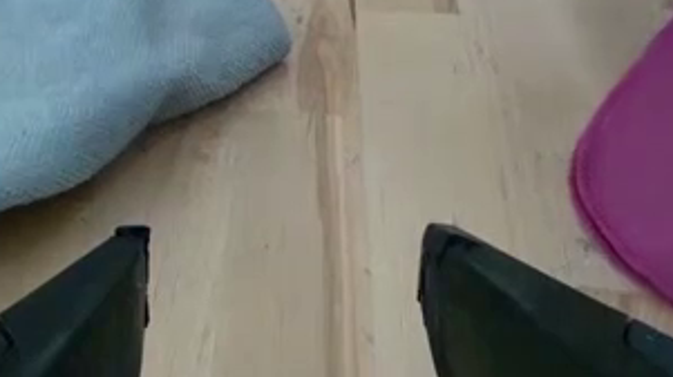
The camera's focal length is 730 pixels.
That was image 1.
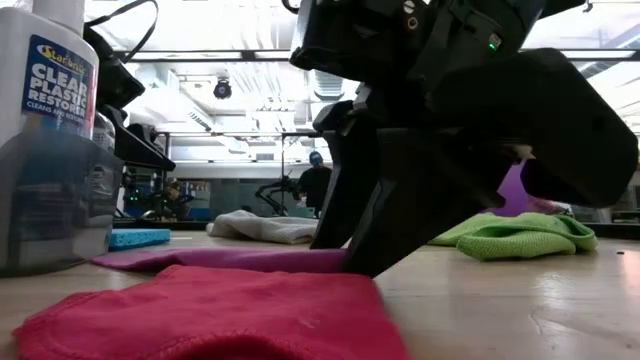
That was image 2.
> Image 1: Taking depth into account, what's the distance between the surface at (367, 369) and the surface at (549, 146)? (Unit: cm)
I'd say 10.9cm.
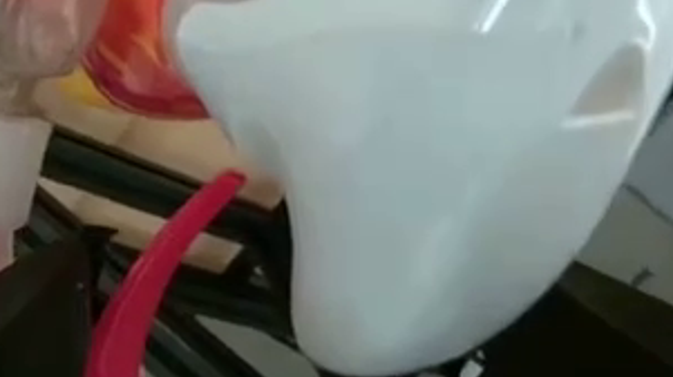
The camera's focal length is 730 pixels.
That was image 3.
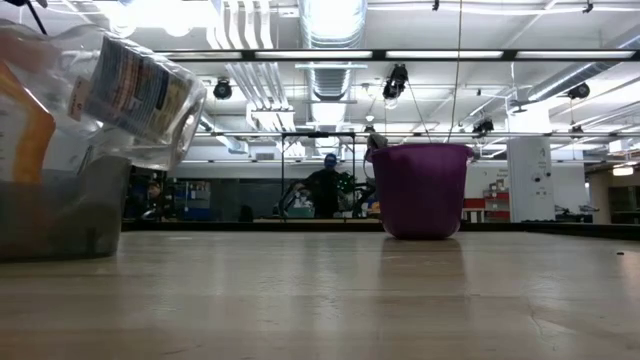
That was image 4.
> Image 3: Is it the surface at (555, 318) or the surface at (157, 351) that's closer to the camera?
Looks like the surface at (555, 318).
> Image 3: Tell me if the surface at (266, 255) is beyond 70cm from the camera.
no
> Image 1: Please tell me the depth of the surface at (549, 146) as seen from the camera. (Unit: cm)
Around 26.4cm.
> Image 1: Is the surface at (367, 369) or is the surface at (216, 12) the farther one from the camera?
My answer is the surface at (216, 12).
